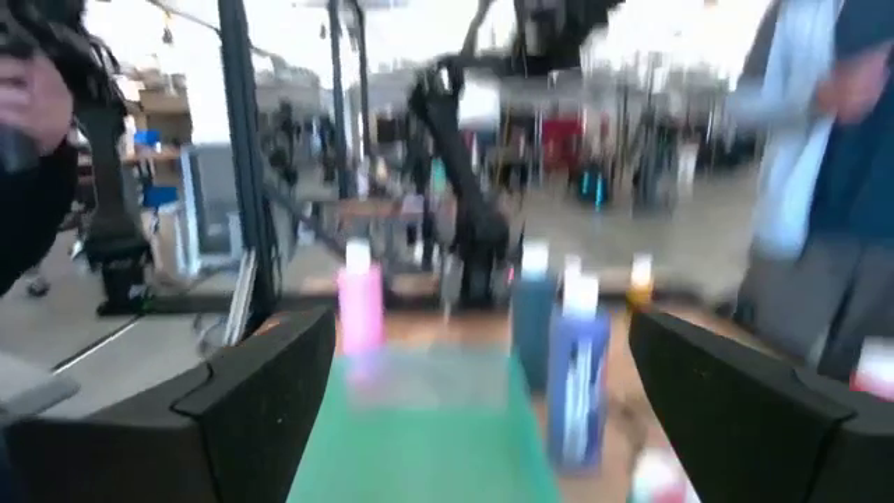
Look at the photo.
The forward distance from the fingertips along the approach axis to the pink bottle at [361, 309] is 36cm.
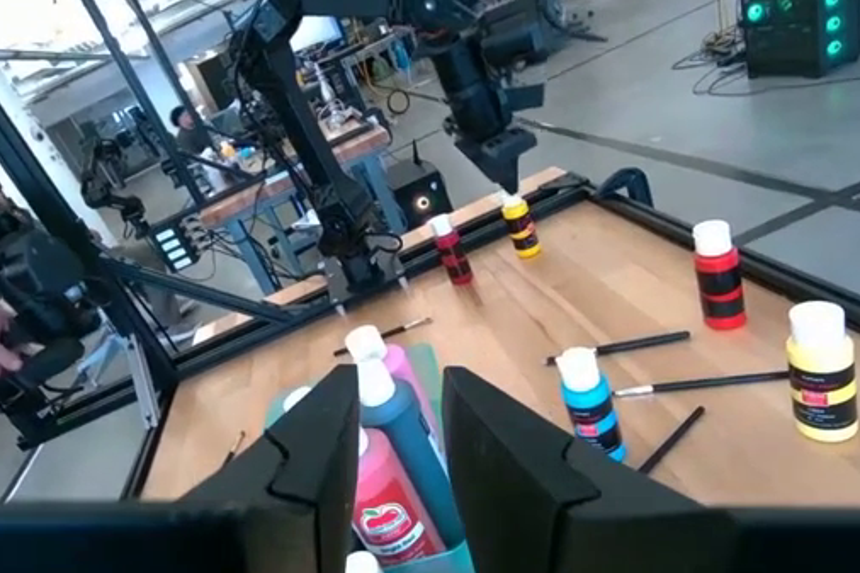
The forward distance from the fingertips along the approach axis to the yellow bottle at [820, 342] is 22cm.
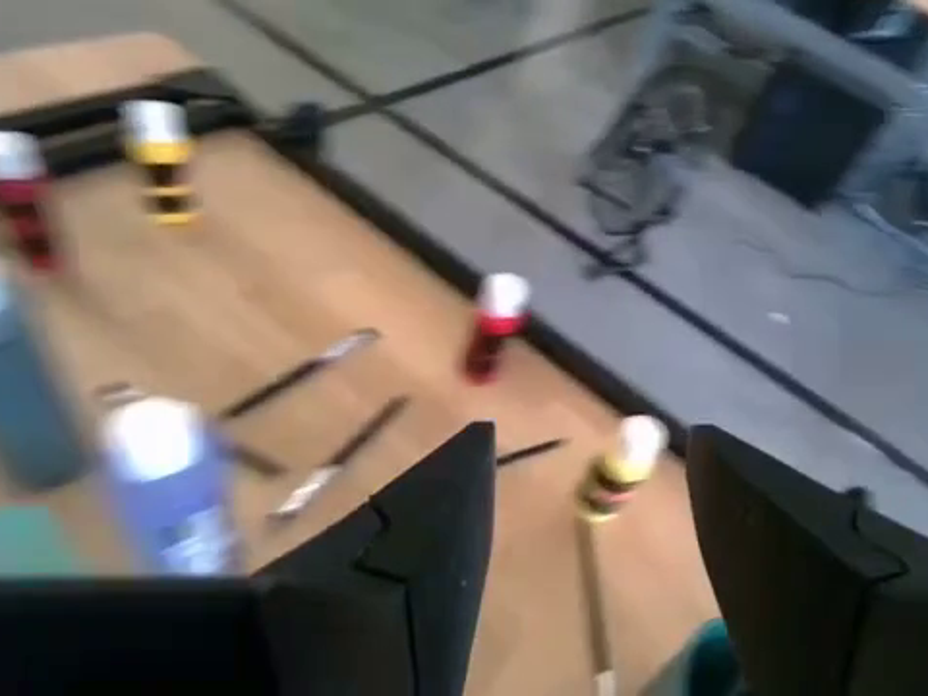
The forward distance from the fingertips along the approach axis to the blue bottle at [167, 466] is 13cm.
